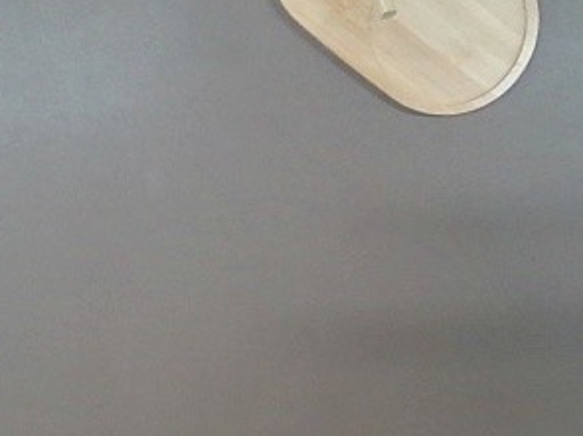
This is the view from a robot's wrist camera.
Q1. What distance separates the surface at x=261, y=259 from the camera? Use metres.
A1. 0.617 metres

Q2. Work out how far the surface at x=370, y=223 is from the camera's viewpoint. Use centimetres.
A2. 62.0 centimetres

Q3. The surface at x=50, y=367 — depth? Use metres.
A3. 0.615 metres

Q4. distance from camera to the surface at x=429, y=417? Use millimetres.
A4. 642 millimetres

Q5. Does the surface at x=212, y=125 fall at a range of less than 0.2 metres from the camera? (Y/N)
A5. N

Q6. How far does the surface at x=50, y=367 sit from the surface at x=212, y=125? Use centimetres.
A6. 24.0 centimetres

